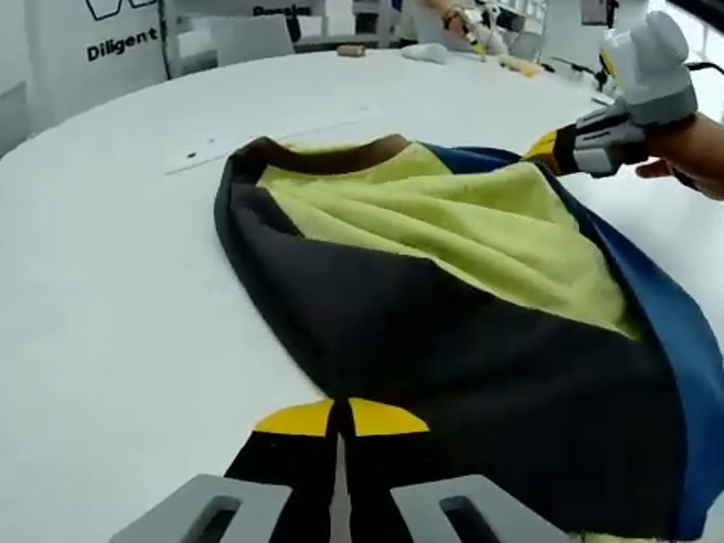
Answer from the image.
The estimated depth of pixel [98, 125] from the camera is 400 mm.
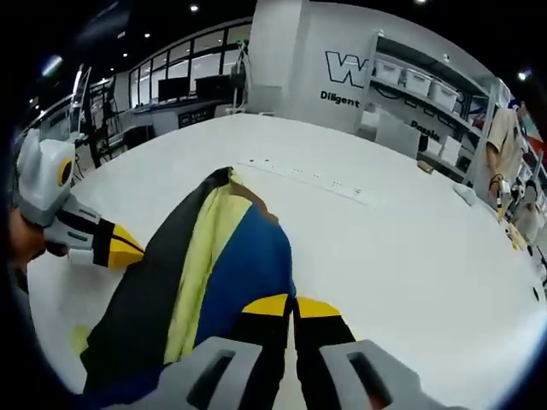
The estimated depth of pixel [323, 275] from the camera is 182 mm.
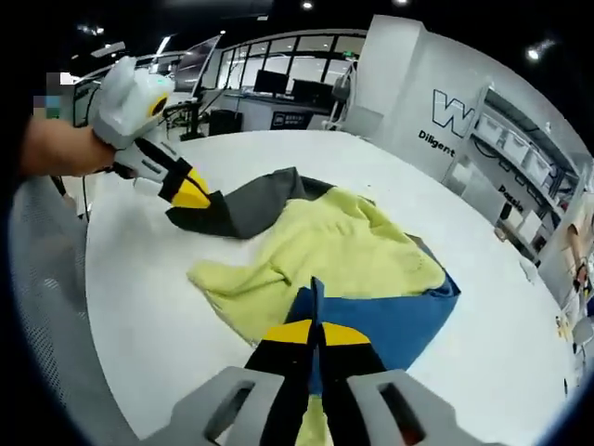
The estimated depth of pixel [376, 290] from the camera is 212 mm.
